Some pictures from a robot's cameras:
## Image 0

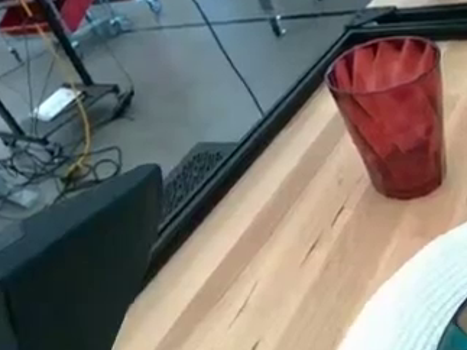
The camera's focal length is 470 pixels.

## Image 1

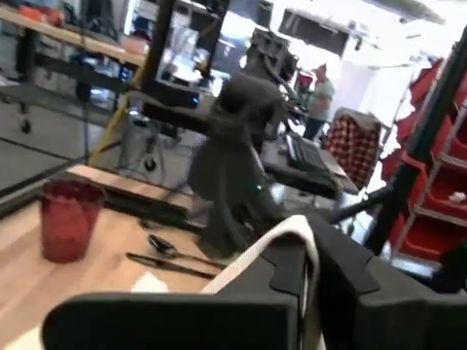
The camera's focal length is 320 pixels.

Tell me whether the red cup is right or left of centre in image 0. Right.
